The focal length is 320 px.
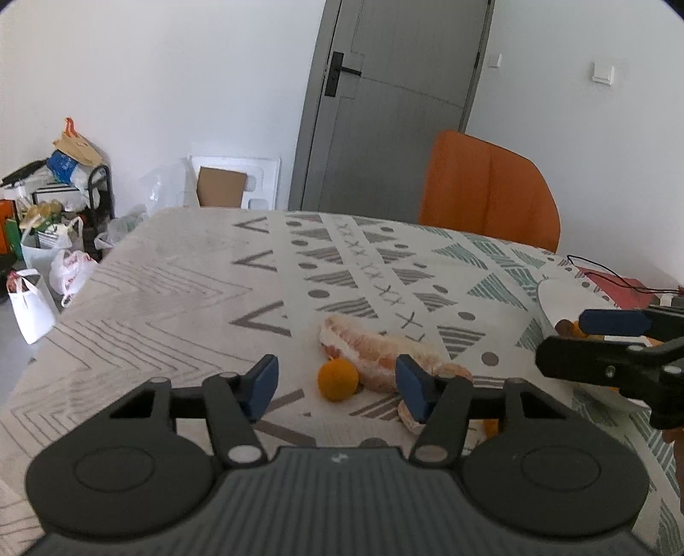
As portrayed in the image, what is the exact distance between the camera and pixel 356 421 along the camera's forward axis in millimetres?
170

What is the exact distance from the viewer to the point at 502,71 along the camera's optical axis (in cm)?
114.4

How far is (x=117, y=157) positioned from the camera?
122.6cm

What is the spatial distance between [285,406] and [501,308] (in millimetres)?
242

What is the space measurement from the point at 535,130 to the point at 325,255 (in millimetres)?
1256

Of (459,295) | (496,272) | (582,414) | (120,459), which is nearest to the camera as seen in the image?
(120,459)

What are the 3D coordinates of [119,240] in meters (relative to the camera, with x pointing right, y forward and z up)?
(-0.986, 1.167, 0.205)

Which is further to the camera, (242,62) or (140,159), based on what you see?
(140,159)

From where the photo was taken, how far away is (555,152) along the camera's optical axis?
937mm

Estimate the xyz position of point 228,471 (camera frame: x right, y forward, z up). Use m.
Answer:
(-0.022, 0.053, -0.037)

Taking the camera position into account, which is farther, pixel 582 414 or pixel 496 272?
pixel 496 272

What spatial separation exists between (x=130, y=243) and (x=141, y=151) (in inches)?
54.46

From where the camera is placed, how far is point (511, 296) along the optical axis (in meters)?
0.33

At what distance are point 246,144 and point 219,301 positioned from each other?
1380 mm

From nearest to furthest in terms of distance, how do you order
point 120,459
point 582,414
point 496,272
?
point 120,459 → point 582,414 → point 496,272

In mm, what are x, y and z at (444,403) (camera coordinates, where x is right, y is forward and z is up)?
(30, 82, -33)

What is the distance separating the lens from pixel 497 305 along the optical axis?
303mm

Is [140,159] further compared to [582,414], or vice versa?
[140,159]

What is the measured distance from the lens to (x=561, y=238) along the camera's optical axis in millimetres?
949

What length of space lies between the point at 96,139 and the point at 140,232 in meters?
1.48

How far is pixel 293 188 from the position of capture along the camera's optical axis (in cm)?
153.9

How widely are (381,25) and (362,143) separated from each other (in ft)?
2.11

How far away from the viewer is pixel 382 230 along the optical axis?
0.41 m
